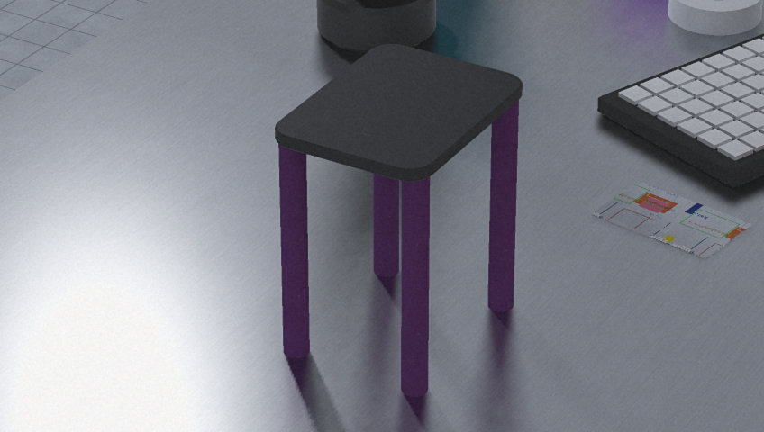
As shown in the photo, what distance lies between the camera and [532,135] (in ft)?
6.011

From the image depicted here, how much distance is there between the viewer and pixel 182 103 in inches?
73.69

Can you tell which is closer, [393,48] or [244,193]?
[393,48]

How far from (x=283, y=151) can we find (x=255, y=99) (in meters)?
0.345

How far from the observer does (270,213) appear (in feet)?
5.723

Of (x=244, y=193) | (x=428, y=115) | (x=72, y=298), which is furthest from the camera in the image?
(x=244, y=193)

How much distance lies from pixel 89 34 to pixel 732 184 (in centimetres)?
208.2

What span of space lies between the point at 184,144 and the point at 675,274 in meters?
0.348

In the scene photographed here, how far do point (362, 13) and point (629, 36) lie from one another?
0.192 metres

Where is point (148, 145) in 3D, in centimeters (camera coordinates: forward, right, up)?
(182.1, -15.3, 4.6)

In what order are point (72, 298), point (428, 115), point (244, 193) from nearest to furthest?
point (428, 115), point (72, 298), point (244, 193)

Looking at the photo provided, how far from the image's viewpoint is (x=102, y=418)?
5.085 ft

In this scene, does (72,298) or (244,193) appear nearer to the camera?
(72,298)

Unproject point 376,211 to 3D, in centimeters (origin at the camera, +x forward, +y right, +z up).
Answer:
(165.9, -0.3, 0.2)

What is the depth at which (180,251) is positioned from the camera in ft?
5.594

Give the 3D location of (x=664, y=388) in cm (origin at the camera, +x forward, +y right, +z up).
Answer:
(157.5, 16.0, -9.8)

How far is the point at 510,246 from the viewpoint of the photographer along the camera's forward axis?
5.327ft

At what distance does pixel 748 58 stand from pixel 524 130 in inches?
6.75

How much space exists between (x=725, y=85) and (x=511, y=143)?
31.5cm

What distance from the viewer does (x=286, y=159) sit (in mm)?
1536

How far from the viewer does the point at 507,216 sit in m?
1.612

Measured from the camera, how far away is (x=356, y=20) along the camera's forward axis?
192.0 cm
